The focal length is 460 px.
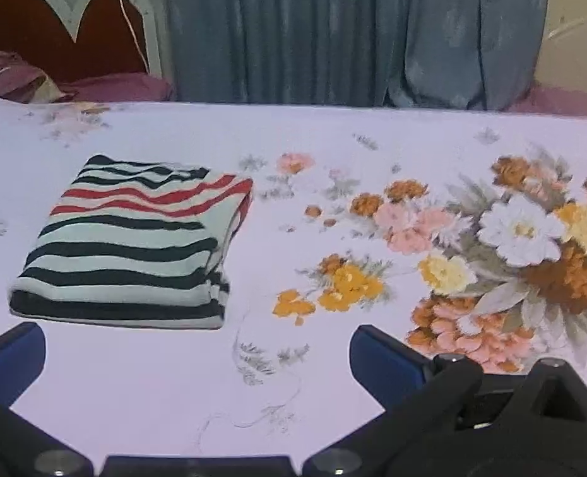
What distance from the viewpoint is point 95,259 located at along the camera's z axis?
0.432 meters

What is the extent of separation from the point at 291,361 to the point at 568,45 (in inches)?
74.61

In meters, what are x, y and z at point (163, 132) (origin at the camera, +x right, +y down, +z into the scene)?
(-0.216, -0.179, 0.758)

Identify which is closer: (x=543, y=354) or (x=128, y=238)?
(x=543, y=354)

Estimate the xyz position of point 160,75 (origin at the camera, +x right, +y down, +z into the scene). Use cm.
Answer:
(-53.7, -68.2, 182.7)

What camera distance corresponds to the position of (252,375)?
372mm

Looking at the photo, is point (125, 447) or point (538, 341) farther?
point (538, 341)

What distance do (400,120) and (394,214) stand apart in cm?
29.6

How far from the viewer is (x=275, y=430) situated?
32.9 cm

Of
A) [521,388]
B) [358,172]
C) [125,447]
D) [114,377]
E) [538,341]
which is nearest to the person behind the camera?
[521,388]

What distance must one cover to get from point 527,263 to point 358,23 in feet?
4.699

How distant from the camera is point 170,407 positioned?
0.342m

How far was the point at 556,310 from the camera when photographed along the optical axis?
43.0 centimetres

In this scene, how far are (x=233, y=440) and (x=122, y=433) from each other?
0.084m

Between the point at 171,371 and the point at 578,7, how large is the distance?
2.014 meters

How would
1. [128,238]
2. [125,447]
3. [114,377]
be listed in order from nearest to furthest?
[125,447]
[114,377]
[128,238]

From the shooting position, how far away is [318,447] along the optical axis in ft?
1.043

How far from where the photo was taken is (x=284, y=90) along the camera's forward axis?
5.936 ft

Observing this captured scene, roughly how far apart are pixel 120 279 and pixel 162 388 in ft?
0.387

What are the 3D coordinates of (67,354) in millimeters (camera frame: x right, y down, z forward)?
(-194, 106, 372)

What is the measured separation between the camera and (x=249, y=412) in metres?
0.342

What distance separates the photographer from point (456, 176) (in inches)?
25.62
